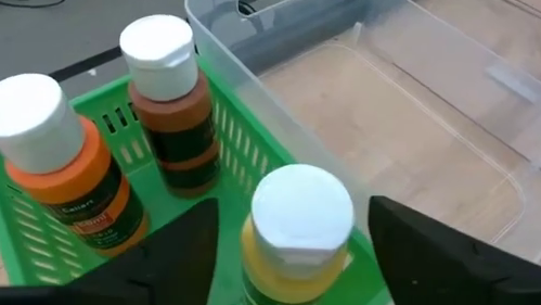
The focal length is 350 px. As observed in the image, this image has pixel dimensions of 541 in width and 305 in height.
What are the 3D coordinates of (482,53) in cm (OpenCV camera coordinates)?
(13.4, -6.2, 22.3)

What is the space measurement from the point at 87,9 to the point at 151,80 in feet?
6.231

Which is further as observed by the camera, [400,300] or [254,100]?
[254,100]

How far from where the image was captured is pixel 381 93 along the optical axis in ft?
0.830

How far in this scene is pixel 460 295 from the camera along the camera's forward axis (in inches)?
2.64

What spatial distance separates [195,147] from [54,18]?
1896 mm

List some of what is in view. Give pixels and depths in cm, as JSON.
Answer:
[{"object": "green tray", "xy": [28, 236], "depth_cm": 14.1}]

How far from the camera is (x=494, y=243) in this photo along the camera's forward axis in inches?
7.74

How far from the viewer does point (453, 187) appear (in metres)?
0.215

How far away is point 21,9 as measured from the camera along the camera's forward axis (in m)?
1.669

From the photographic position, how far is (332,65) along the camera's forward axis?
266 mm

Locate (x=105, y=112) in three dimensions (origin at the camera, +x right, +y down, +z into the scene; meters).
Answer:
(-0.084, -0.020, 0.175)

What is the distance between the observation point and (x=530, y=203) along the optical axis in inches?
8.31

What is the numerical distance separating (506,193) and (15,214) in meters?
0.258

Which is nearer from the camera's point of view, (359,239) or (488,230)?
(359,239)

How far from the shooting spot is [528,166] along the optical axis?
0.225 metres

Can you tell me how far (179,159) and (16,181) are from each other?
65mm

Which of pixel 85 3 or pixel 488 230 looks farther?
pixel 85 3
